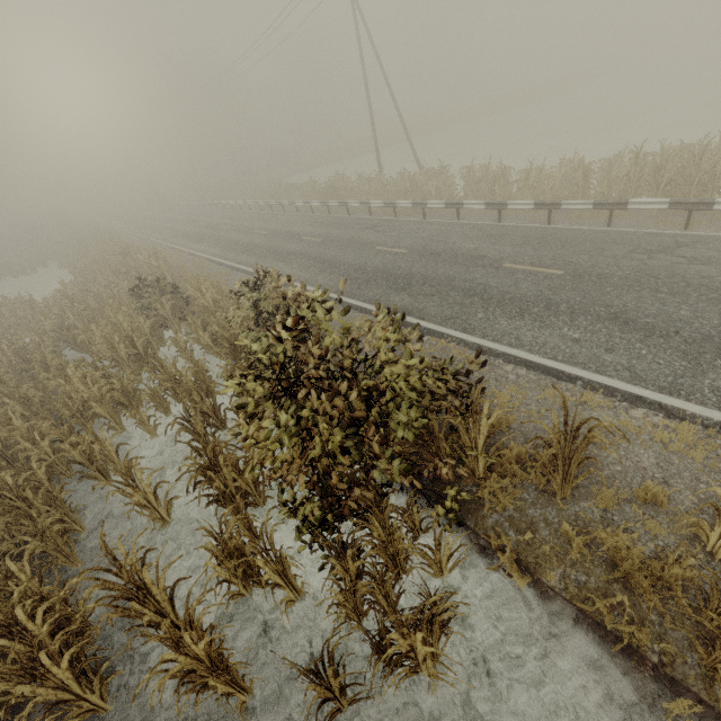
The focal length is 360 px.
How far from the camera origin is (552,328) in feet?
26.8

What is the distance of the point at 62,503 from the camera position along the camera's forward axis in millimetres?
6879

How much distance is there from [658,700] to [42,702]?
22.5 feet

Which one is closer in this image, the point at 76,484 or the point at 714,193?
the point at 76,484

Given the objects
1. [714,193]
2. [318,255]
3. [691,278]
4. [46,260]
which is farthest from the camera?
[46,260]

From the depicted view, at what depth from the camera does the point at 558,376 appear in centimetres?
715

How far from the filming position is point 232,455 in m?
6.02

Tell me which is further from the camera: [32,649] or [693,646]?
[32,649]

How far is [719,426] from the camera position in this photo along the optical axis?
5496 millimetres

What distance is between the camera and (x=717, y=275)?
8211mm

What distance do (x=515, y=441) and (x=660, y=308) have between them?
4.78 metres

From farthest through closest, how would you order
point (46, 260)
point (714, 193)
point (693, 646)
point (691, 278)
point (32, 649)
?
point (46, 260), point (714, 193), point (691, 278), point (32, 649), point (693, 646)

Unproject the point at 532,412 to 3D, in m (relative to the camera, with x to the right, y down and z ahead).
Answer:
(3.15, 0.96, 6.62)

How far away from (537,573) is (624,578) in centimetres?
96

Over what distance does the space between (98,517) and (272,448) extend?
564cm

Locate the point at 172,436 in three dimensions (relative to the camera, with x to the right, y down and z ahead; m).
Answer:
(-4.78, 1.94, 9.20)

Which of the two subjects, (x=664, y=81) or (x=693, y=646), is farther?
(x=664, y=81)

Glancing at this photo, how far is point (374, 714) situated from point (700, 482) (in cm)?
522
